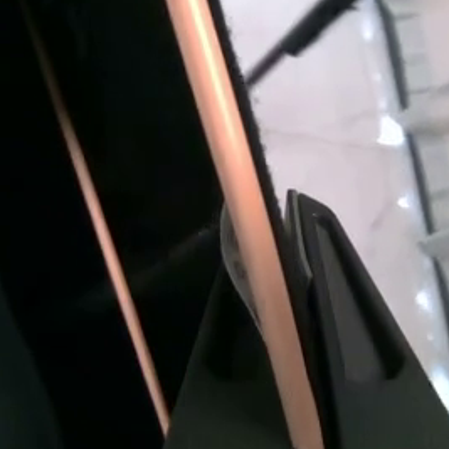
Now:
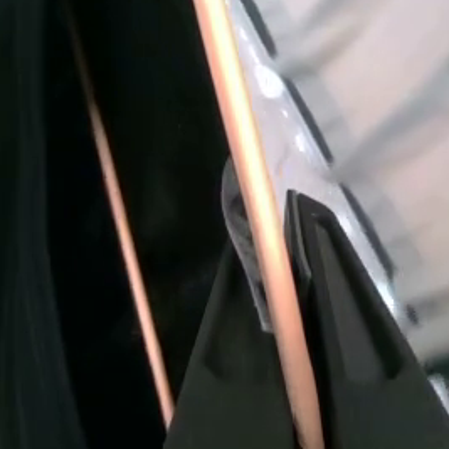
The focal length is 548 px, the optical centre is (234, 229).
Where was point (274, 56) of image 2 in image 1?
[404, 107]
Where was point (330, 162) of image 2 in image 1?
[430, 232]
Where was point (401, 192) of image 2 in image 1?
out of view
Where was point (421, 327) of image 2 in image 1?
out of view
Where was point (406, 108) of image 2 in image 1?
out of view
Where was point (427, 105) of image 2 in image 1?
out of view
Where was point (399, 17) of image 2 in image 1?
out of view
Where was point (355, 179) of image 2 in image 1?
out of view
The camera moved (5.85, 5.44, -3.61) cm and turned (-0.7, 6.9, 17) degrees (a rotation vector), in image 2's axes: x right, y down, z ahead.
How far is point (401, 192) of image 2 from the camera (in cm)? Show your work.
Same point in image 1: out of view, so can't triangulate
Depth by eye ≈ 156.5 cm
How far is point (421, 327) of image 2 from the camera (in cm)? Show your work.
Same point in image 1: out of view, so can't triangulate
Depth by eye ≈ 150.5 cm
